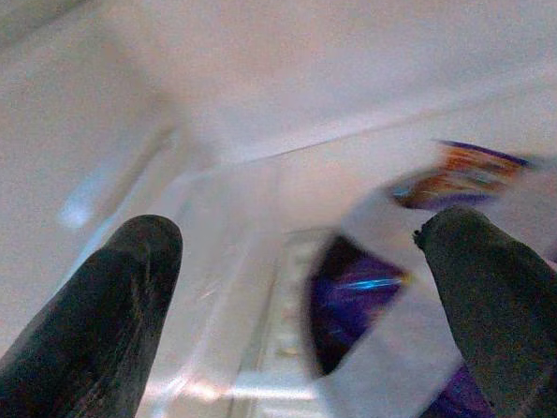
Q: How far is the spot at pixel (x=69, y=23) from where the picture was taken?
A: The spot at pixel (x=69, y=23) sits about 28.9 cm away.
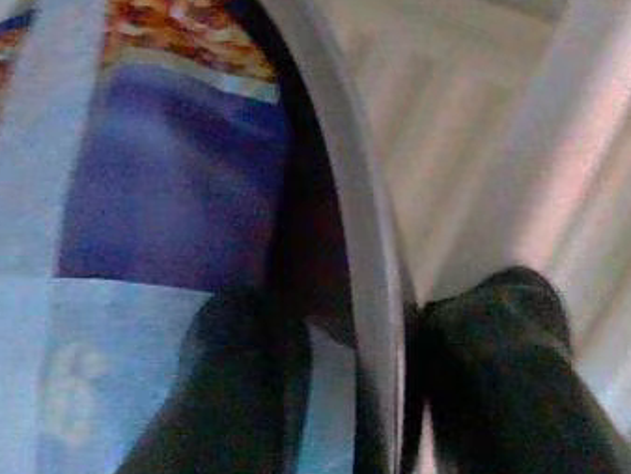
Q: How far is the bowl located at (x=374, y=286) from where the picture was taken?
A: The bowl located at (x=374, y=286) sits about 8.1 cm away.
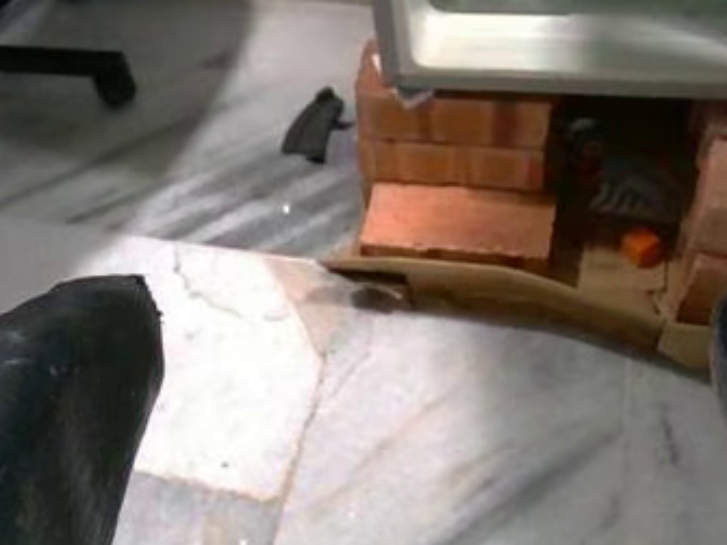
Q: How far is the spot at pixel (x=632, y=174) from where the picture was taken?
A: The spot at pixel (x=632, y=174) sits about 102.0 cm away.
